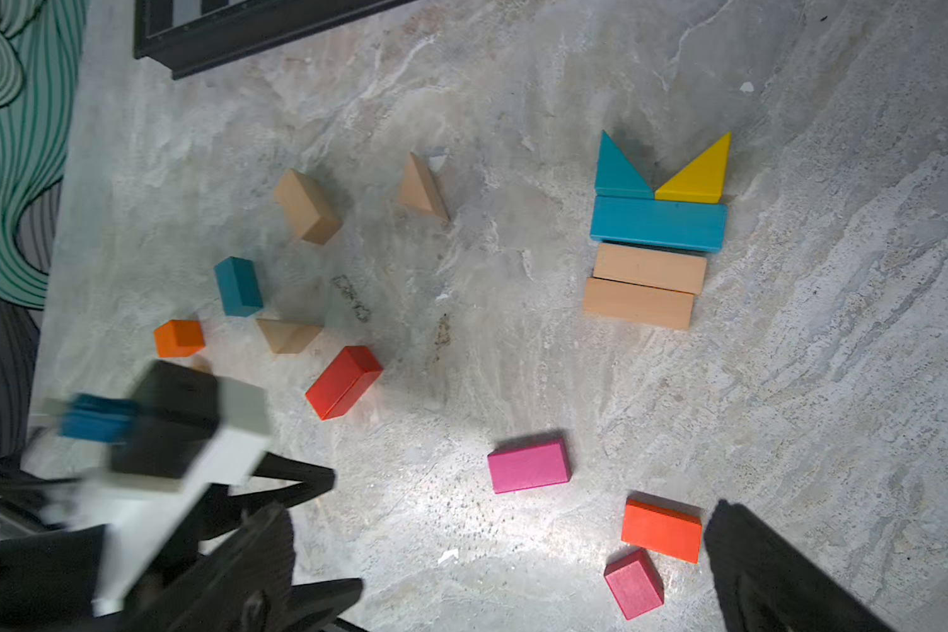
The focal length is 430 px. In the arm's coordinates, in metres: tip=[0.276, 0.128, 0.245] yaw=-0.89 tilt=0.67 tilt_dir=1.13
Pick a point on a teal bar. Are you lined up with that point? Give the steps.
Teal bar: at (657, 225)
Spot straight below the gripper: (602, 432)
Error right in the image: about 0.042 m
Error up in the image: about 0.140 m
Image right, in the arm's axes = (cos(yaw), sin(yaw)) = (cos(-0.89), sin(-0.89)) = (0.629, -0.777)
Image up, in the arm's axes = (-sin(yaw), cos(yaw)) = (0.777, 0.629)
Move = error right * image right + error up * image up = 0.042 * (0.629, -0.777) + 0.140 * (0.777, 0.629) = (0.135, 0.055) m
Target = tip + move = (0.276, 0.128) + (0.135, 0.055) = (0.411, 0.183) m
Distance to move = sqrt(0.135^2 + 0.055^2) = 0.146 m
Lined up (within 0.02 m)? 0.146 >= 0.02, so no
